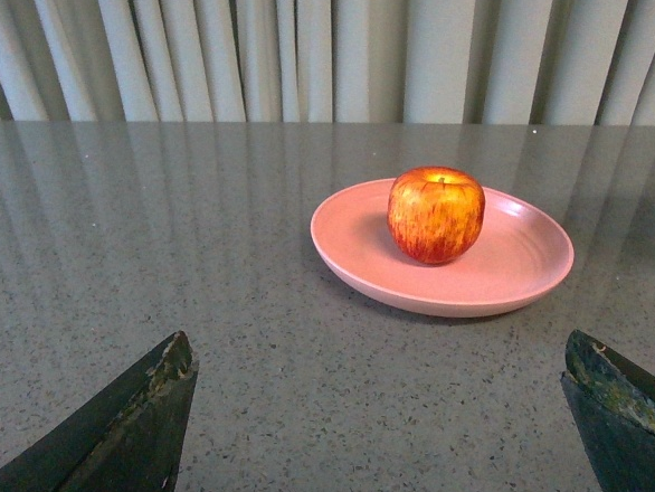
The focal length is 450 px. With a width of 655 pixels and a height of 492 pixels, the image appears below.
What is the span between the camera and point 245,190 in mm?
477

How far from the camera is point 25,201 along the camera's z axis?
44.9cm

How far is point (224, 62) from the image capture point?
0.660m

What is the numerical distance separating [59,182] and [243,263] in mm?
285

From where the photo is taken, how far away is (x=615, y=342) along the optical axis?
0.277 m

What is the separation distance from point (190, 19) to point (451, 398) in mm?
617

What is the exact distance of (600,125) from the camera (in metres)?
0.722

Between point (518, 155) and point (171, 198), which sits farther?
point (518, 155)

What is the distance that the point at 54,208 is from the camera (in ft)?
1.433

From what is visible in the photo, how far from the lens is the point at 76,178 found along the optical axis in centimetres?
50.5

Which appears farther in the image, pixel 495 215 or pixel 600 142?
pixel 600 142

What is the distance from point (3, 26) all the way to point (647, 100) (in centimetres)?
98.4

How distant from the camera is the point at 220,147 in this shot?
0.604 metres

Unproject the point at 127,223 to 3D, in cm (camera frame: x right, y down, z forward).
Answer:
(-18.3, -2.1, 41.0)

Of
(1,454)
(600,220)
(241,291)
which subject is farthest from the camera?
(600,220)

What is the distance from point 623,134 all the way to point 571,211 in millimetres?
346

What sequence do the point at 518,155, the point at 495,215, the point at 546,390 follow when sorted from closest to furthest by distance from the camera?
the point at 546,390
the point at 495,215
the point at 518,155

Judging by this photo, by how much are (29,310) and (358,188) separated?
27.3cm

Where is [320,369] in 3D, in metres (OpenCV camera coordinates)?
(-0.004, 0.070, 0.255)

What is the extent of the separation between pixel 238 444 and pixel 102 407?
15.5 centimetres

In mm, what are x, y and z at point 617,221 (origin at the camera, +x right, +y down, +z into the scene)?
(279, -23, 424)

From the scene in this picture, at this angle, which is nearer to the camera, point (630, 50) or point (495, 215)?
point (495, 215)

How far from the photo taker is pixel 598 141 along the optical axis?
0.646 metres
